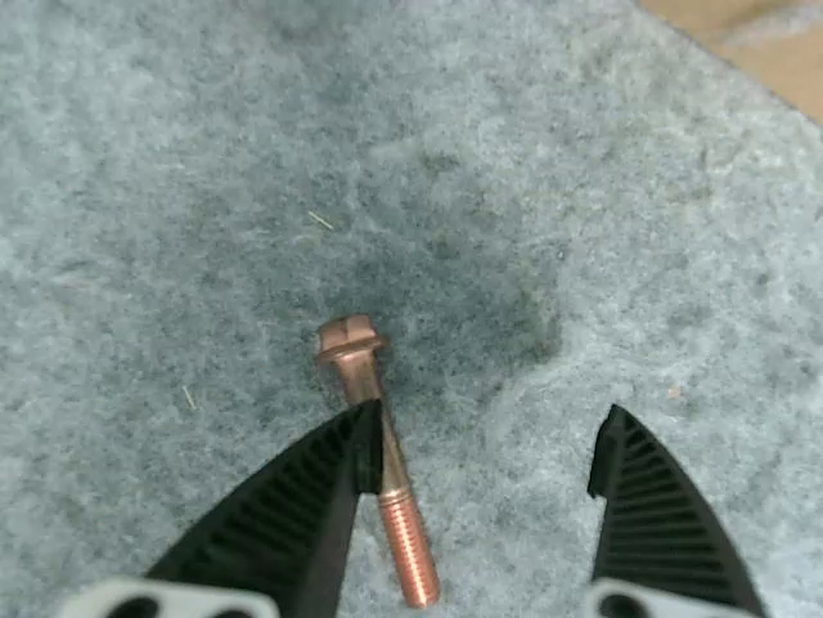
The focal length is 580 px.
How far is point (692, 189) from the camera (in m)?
0.174
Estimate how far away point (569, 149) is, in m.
0.173
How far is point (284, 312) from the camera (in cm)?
15.8
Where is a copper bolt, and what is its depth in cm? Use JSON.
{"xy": [350, 340], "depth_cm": 14.4}
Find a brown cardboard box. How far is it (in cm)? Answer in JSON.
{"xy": [769, 37], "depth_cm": 16.5}
